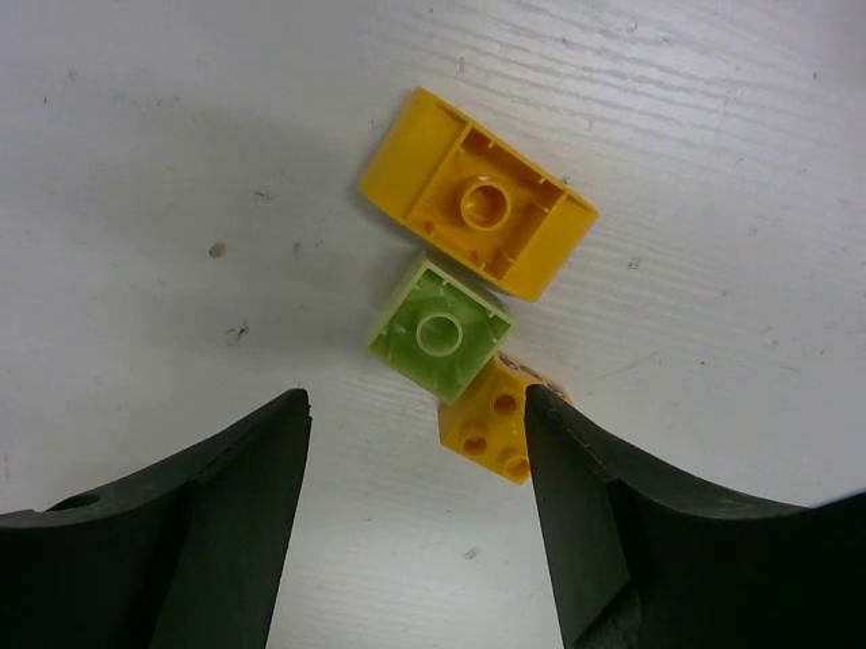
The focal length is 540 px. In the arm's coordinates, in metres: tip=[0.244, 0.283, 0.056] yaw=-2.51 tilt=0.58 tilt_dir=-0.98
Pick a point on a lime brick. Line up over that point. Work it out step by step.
Lime brick: pixel (441, 327)
Spot straight below the gripper: (417, 386)
Offset right in the picture: about 0.008 m
Offset up in the picture: about 0.018 m
Picture right, in the arm's axes = (cos(yaw), sin(yaw)) = (cos(-2.51), sin(-2.51)) = (-0.807, -0.590)
Picture up, in the arm's axes = (-sin(yaw), cos(yaw)) = (0.590, -0.807)
Move = offset right * picture right + offset up * picture up = 0.008 * (-0.807, -0.590) + 0.018 * (0.590, -0.807) = (0.004, -0.019) m
Goal = tip + move = (0.244, 0.283) + (0.004, -0.019) = (0.248, 0.264) m
Length of the move = sqrt(0.004^2 + (-0.019)^2) = 0.019 m
Already lined up (within 0.02 m)? 0.019 < 0.02, so yes
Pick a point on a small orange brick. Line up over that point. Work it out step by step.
Small orange brick: pixel (494, 421)
Spot straight below the gripper: (417, 386)
Offset right in the picture: about 0.024 m
Offset up in the picture: about -0.014 m
Picture right, in the arm's axes = (cos(yaw), sin(yaw)) = (cos(-2.51), sin(-2.51)) = (-0.807, -0.590)
Picture up, in the arm's axes = (-sin(yaw), cos(yaw)) = (0.590, -0.807)
Move = offset right * picture right + offset up * picture up = 0.024 * (-0.807, -0.590) + (-0.014) * (0.590, -0.807) = (-0.028, -0.003) m
Goal = tip + move = (0.244, 0.283) + (-0.028, -0.003) = (0.216, 0.280) m
Length of the move = sqrt((-0.028)^2 + (-0.003)^2) = 0.028 m
Already lined up (within 0.02 m)? 0.028 >= 0.02, so no
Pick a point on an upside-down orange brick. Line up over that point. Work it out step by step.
Upside-down orange brick: pixel (476, 194)
Spot straight below the gripper: (417, 386)
Offset right in the picture: about 0.017 m
Offset up in the picture: about 0.055 m
Picture right, in the arm's axes = (cos(yaw), sin(yaw)) = (cos(-2.51), sin(-2.51)) = (-0.807, -0.590)
Picture up, in the arm's axes = (-sin(yaw), cos(yaw)) = (0.590, -0.807)
Move = offset right * picture right + offset up * picture up = 0.017 * (-0.807, -0.590) + 0.055 * (0.590, -0.807) = (0.019, -0.054) m
Goal = tip + move = (0.244, 0.283) + (0.019, -0.054) = (0.263, 0.229) m
Length of the move = sqrt(0.019^2 + (-0.054)^2) = 0.057 m
Already lined up (within 0.02 m)? 0.057 >= 0.02, so no
